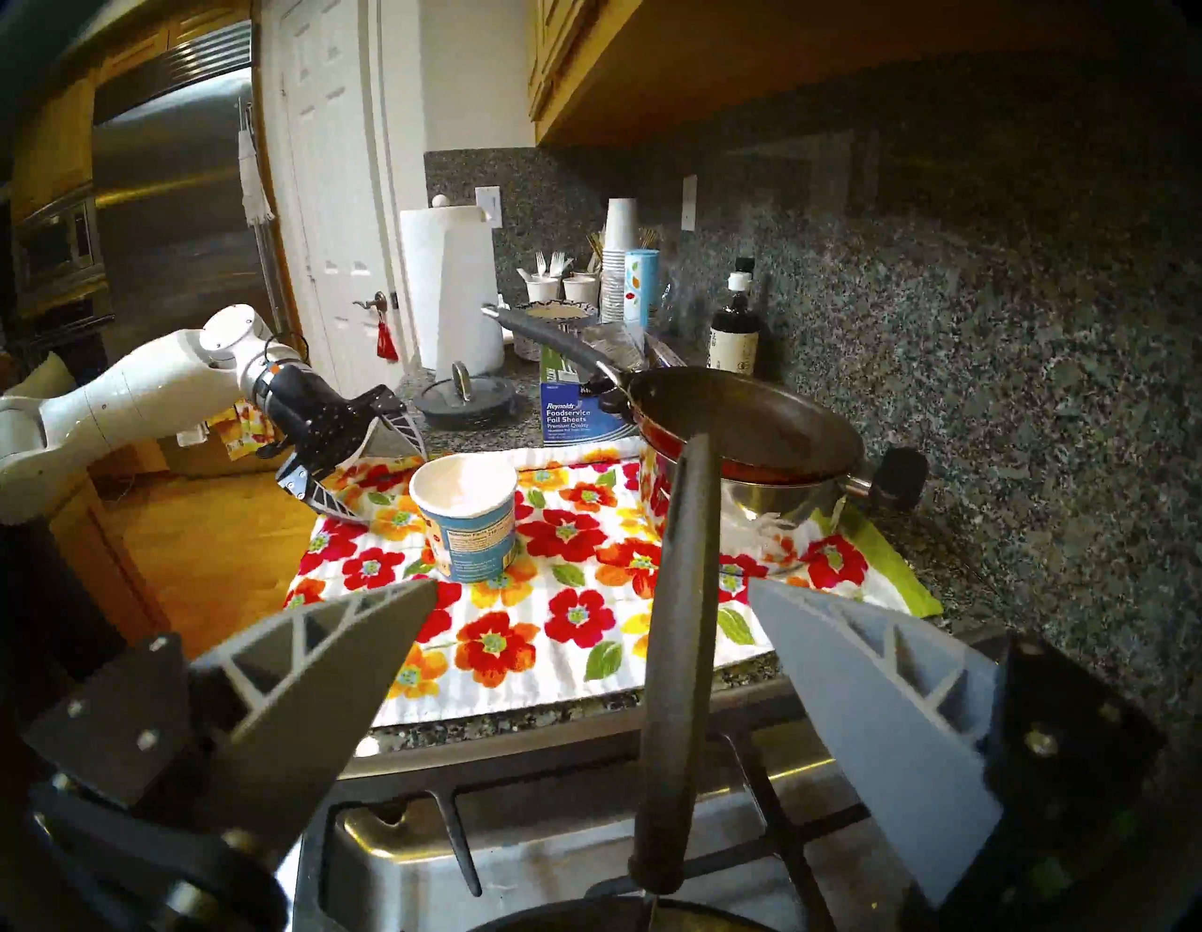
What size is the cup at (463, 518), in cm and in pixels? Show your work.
Physical size: about 11.4 cm
Edge pixels: (463, 454), (463, 582)
Size in pixels = 582 - 454 = 128 px
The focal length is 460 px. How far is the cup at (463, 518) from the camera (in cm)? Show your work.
Distance = focal length * physical size / size in pixels = 460 * 11.4 / 128 = 41.0 cm
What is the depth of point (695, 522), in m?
0.13
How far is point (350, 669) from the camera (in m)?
0.07
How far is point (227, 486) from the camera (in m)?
2.18
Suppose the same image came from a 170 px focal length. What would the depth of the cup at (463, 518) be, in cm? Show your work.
Distance = focal length * physical size / size in pixels = 170 * 11.4 / 128 = 15.1 cm
